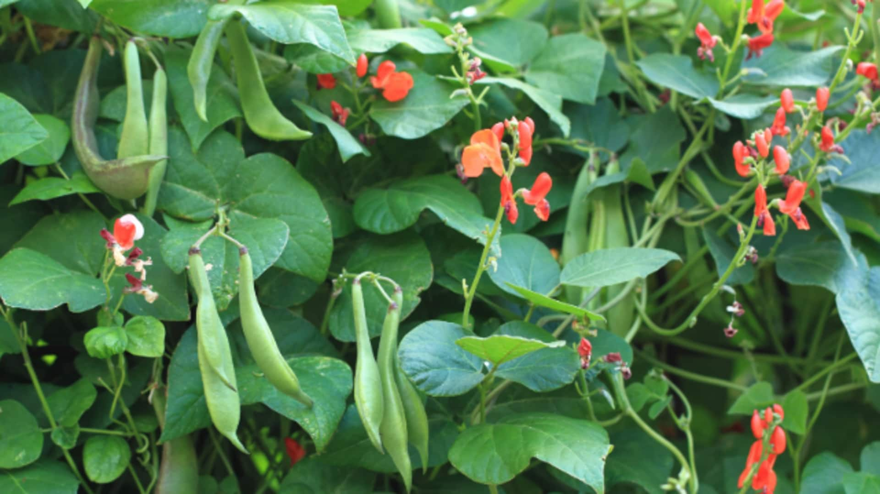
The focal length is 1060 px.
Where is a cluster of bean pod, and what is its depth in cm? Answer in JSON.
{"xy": [388, 389], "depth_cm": 80.9}
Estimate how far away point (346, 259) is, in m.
0.965
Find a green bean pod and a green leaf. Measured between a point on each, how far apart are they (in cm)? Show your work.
Green bean pod: pixel (214, 357), depth ≈ 78.3 cm
Green leaf: pixel (530, 443), depth ≈ 80.5 cm
Difference across the image ≈ 24.4 cm
Depth difference = 80.5 - 78.3 = 2.2 cm
Straight-line distance = sqrt(difference across the image^2 + depth difference^2) = sqrt(24.4^2 + 2.2^2) = 24.5 cm
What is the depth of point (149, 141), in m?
0.894
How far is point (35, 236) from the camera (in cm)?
90.3
